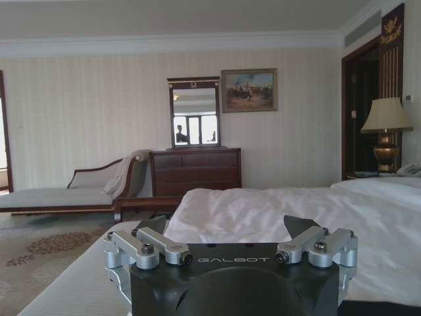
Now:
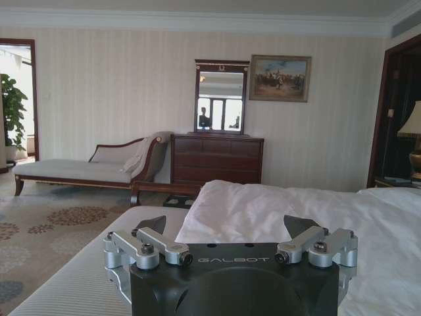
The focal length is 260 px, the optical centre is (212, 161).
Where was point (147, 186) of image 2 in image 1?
[130, 202]
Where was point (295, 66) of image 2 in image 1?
[262, 78]
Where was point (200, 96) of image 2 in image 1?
[176, 115]
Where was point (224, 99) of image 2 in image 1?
[199, 116]
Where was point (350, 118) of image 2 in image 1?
[318, 122]
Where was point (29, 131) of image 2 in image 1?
[1, 164]
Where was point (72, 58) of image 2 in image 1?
[44, 86]
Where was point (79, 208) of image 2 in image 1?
[61, 235]
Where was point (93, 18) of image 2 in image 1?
[62, 46]
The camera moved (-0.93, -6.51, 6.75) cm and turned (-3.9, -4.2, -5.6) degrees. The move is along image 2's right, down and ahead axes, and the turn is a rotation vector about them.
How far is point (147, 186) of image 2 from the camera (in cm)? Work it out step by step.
In image 1: (130, 202)
Lens distortion: small
With the camera's turn undone = (130, 202) rotated by (3.9, 4.2, 5.6) degrees = (148, 176)
Parallax in y = 176 - 186 = -10 px
Pixels from centre = 176 - 161 = 15 px
Depth = (focal length × move down - pixels from centre × move ahead) / parallax = (260 × (-6.51) - 15 × 6.75) / (-10) = (-1692.6 - 101.25) / (-10) = -1793.85 / (-10) = 179.4 cm
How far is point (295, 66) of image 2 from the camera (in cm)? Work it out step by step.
In image 1: (262, 78)
Lens distortion: small
With the camera's turn undone = (262, 78) rotated by (3.9, 4.2, 5.6) degrees = (293, 63)
Parallax in y = 63 - 66 = -3 px, too small to triangulate
Estimated depth ≈ 348.0 cm
